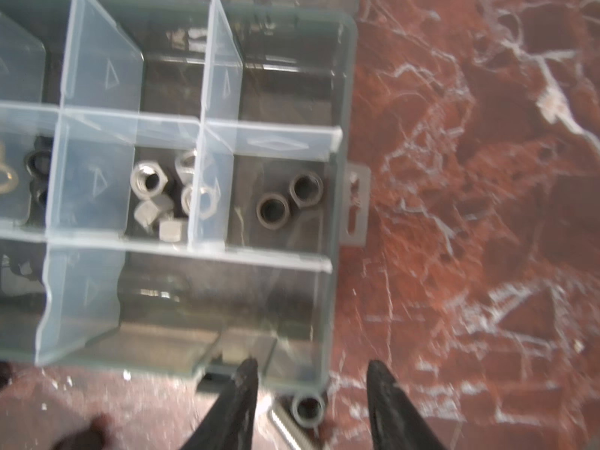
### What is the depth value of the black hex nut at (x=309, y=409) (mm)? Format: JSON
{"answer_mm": 178}

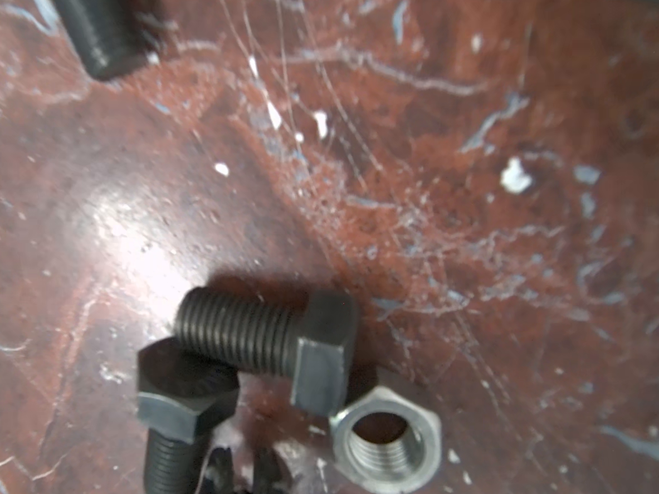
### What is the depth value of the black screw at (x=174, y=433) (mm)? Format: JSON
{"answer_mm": 77}

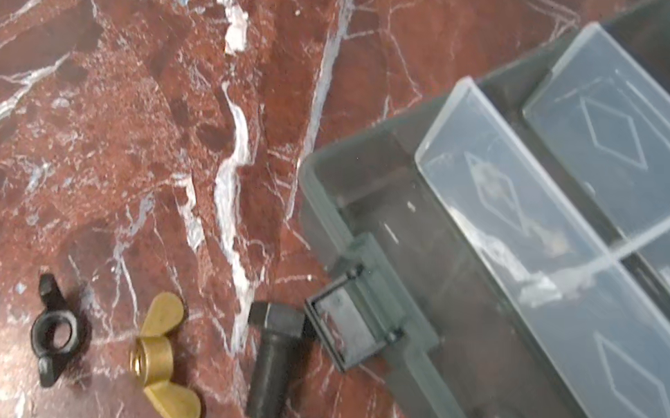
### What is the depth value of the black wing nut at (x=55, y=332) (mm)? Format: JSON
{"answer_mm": 174}

